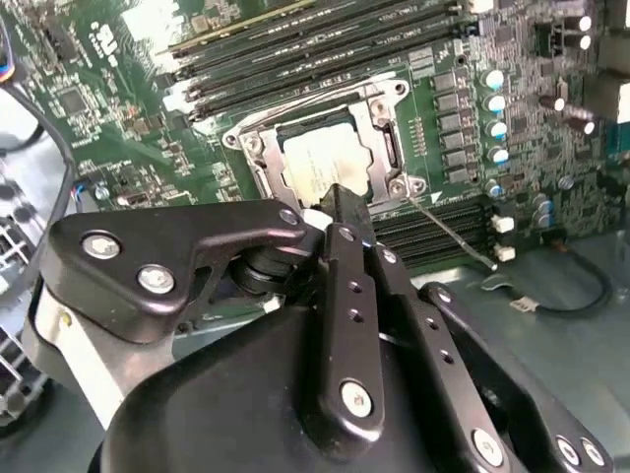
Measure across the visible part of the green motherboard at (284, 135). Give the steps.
Physical size ~ 29.9 cm
Edge pixels: (65, 135), (607, 135)
Apparent size = 607 - 65 = 542 px
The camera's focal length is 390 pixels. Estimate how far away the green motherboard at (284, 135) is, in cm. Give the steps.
Depth = focal length * physical size / apparent size = 390 * 29.9 / 542 = 21.5 cm
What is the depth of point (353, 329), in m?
0.078
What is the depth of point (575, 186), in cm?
22.5
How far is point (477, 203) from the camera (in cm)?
23.0
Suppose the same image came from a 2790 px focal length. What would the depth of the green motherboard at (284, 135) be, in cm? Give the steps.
Depth = focal length * physical size / apparent size = 2790 * 29.9 / 542 = 153.9 cm
